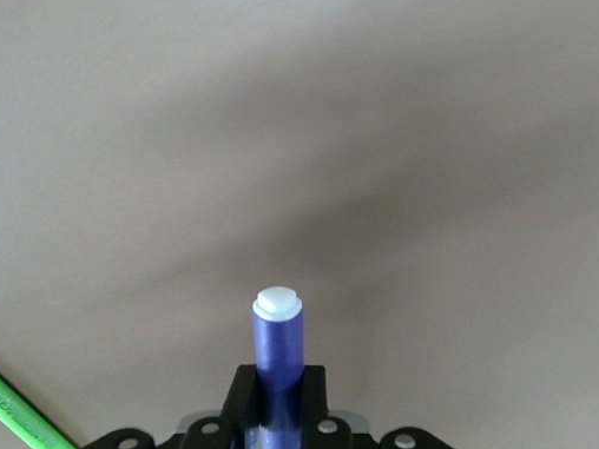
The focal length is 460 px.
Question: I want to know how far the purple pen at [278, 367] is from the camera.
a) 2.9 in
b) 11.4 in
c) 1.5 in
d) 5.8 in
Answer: d

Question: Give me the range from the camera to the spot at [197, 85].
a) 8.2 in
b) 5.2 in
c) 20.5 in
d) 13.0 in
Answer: a

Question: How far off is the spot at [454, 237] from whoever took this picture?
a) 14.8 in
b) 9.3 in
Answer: b

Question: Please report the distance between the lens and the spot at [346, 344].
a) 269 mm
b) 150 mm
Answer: a

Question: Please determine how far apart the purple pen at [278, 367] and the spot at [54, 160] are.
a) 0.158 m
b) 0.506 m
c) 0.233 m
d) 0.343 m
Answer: a

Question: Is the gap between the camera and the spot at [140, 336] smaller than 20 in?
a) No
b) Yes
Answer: b

